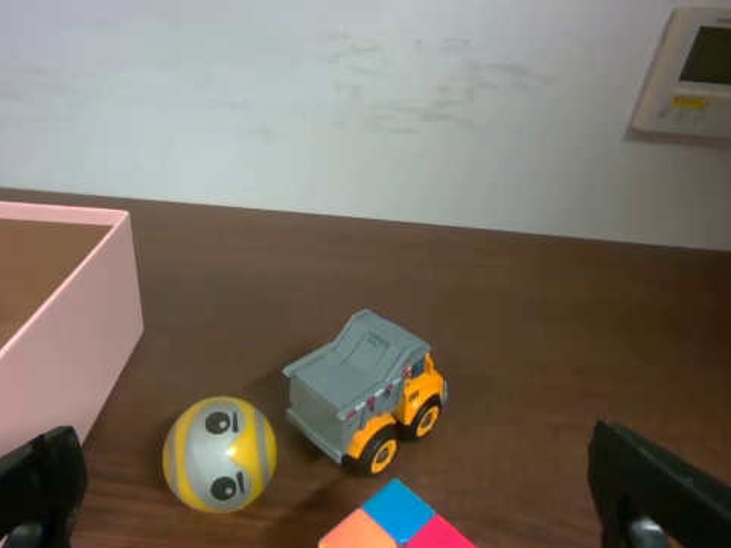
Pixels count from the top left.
The scene depth at the color cube is 21 centimetres.
To fit around the yellow ball, the fingers should spread 6 centimetres.
In reality, the truck is 9 centimetres wide.
